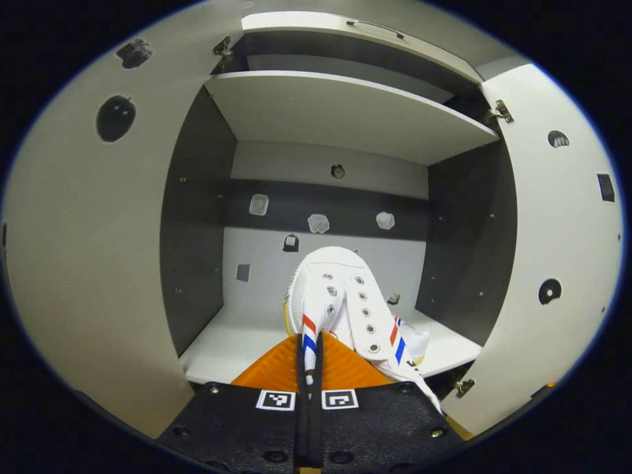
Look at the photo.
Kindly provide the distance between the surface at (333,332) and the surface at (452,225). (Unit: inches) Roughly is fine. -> Around 15 in.
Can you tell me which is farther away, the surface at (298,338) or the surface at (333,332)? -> The surface at (333,332).
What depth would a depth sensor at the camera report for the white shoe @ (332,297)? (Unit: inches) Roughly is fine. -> Around 6 in.
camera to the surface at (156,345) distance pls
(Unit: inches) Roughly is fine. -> Around 5 in.
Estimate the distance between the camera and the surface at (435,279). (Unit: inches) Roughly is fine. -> Around 17 in.
